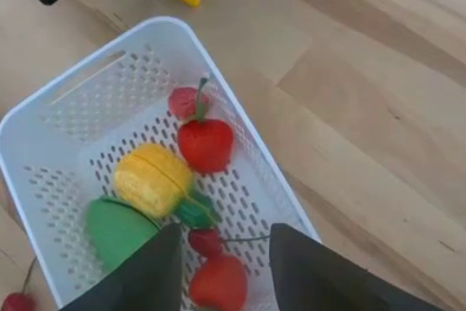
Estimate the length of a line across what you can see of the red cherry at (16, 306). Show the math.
Real span ≈ 2.5 cm
Edge pixels: (1, 306), (34, 306)
Apparent span = 34 − 1 = 33 px
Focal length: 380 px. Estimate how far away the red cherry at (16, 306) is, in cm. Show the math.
Distance = focal length × real span / apparent span = 380 × 2.5 / 33 = 28.8 cm
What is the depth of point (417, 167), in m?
0.272
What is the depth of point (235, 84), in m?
0.310
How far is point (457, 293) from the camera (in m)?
0.256
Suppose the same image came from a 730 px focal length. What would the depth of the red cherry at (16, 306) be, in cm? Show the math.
Distance = focal length × real span / apparent span = 730 × 2.5 / 33 = 55.3 cm
